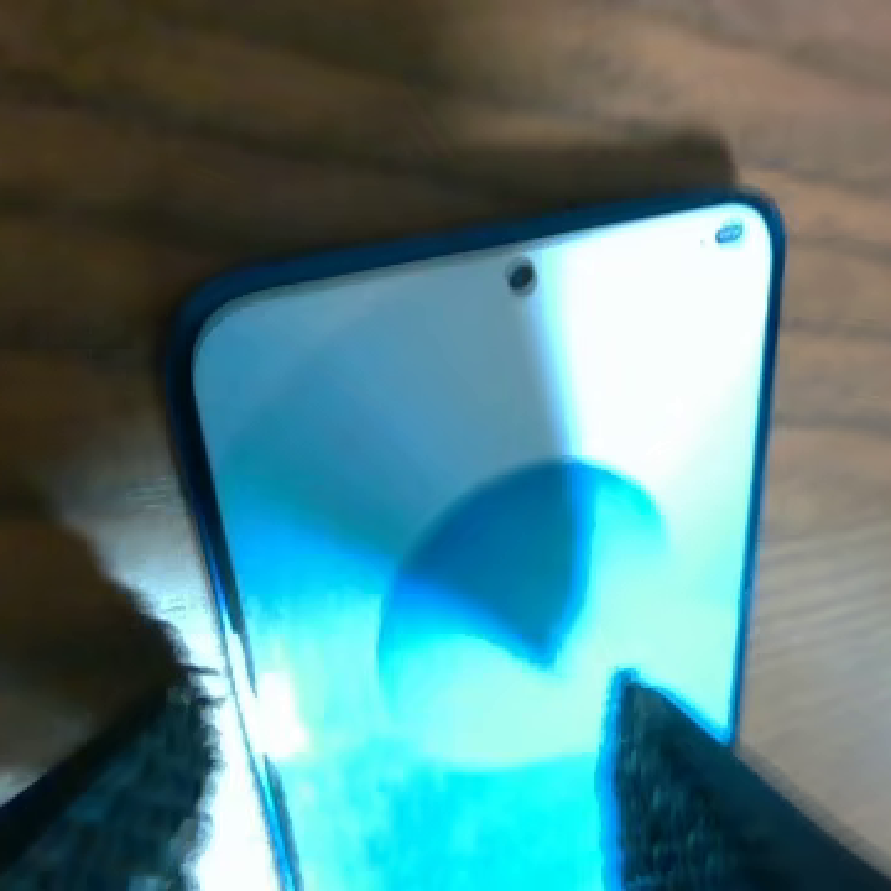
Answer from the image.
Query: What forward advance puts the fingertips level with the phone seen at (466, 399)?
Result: around 12 millimetres
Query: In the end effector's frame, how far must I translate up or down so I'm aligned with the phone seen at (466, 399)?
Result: up: 37 millimetres
